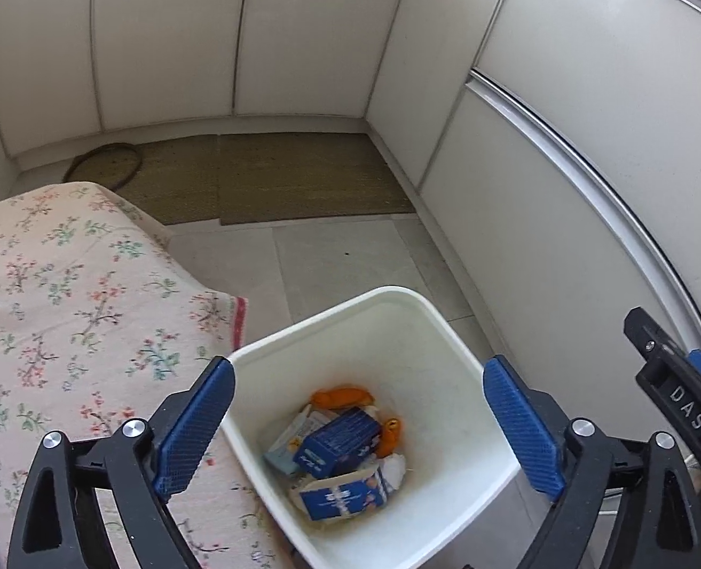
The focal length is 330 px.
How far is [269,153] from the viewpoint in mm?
841

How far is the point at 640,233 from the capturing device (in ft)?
0.872

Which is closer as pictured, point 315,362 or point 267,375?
point 267,375

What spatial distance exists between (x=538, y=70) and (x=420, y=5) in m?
0.406

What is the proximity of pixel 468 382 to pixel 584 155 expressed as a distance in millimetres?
325

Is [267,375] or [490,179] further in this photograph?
[490,179]

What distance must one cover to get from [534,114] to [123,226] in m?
0.570

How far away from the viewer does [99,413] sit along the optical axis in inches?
7.45

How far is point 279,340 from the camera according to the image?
0.264 metres

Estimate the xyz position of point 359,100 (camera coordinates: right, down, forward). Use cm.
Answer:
(2.2, -54.6, 86.8)

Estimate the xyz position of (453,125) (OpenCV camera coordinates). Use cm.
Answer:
(19.8, -30.9, 56.4)

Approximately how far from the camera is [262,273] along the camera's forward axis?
2.035 ft

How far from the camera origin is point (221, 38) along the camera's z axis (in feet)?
1.932

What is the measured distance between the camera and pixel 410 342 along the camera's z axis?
1.147 ft

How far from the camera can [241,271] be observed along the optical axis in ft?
2.005

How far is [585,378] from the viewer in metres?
0.364

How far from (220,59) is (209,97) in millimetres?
114

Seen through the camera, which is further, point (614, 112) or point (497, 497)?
point (497, 497)

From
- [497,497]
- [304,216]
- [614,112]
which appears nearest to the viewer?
[614,112]

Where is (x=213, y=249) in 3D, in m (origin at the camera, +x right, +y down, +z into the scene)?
(-0.278, -0.069, 0.626)

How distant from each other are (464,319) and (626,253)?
15.29 inches

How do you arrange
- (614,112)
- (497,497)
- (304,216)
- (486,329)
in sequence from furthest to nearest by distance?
(304,216) > (486,329) > (497,497) > (614,112)

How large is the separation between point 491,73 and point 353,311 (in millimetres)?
471
